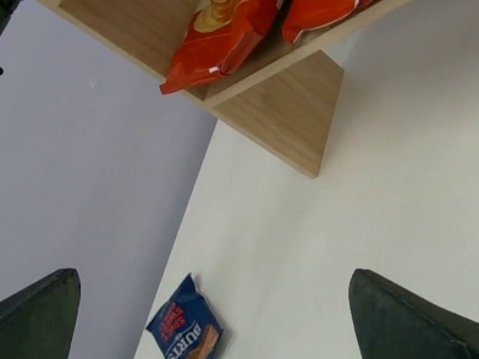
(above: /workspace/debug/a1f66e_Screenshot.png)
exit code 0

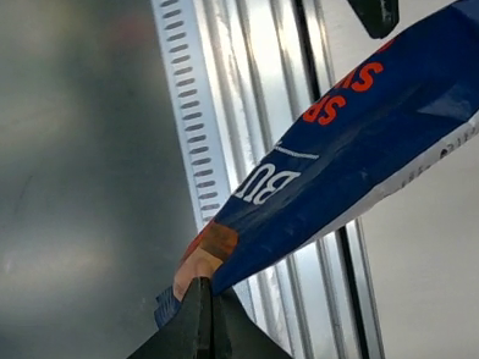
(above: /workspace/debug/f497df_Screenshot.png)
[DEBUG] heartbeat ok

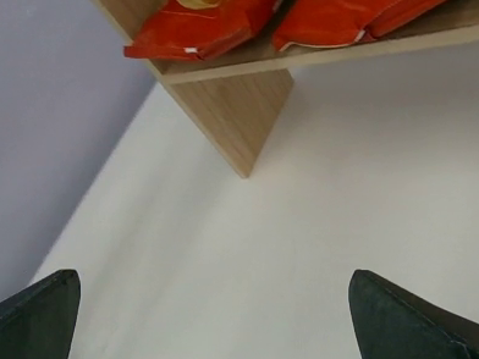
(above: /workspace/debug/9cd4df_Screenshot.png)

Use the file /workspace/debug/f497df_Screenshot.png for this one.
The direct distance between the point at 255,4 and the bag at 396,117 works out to 31.8 cm.
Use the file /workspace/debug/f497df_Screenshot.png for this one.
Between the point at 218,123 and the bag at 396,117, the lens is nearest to the bag at 396,117.
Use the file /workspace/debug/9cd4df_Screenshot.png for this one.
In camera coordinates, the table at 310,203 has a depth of 63.6 cm.
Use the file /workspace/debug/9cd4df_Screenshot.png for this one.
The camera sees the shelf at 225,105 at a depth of 67.9 cm.
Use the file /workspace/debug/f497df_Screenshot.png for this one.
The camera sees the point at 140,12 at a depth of 47.1 cm.
